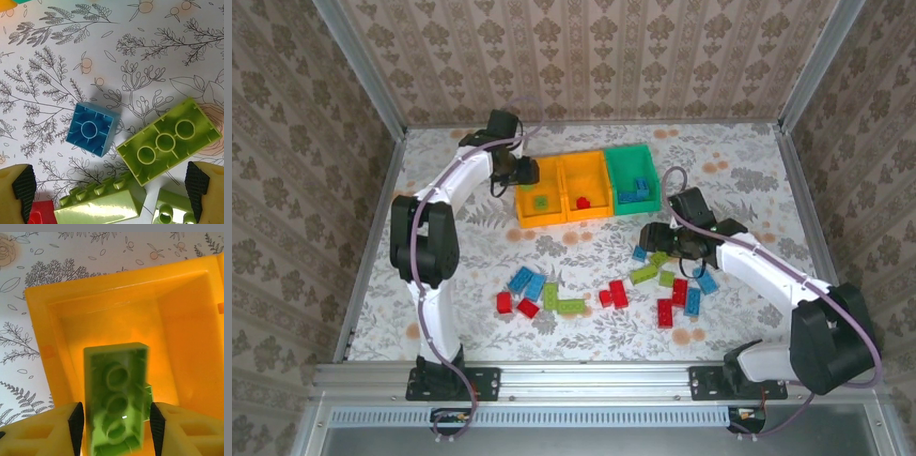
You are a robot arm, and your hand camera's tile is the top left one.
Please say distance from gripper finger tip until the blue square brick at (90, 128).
Something like 0.078 meters.
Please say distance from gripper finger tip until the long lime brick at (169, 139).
Something like 0.072 meters.
